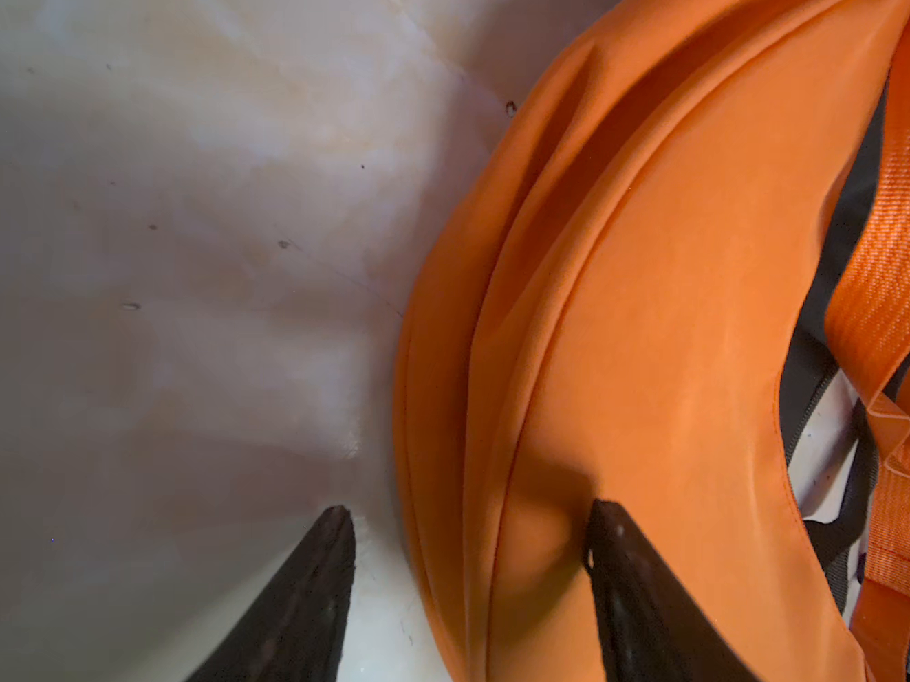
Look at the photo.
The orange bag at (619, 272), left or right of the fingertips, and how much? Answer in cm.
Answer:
3 centimetres to the right
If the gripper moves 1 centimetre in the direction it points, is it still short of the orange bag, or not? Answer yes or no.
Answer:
yes
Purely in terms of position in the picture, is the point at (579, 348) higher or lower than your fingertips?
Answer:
higher
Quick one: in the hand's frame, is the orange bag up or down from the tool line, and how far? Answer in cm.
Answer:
5 centimetres up
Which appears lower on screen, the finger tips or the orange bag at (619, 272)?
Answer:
the finger tips
